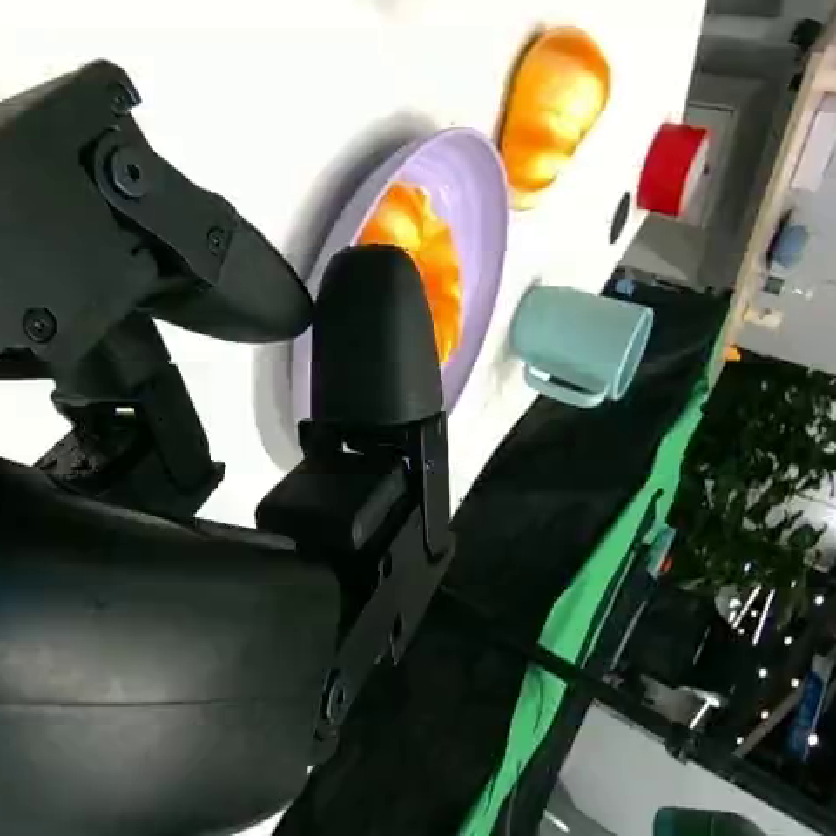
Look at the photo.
For a 8 centimetres opening, is the mug narrow enough? Answer yes or no. Answer: No
what is distance of the plate to the camera
A rough figure will do. Tell me briefly. Answer: Roughly 37 centimetres.
Compare the mug with the round bread: which one is closer to the camera? Answer in a sentence. Answer: The round bread is the nearer one.
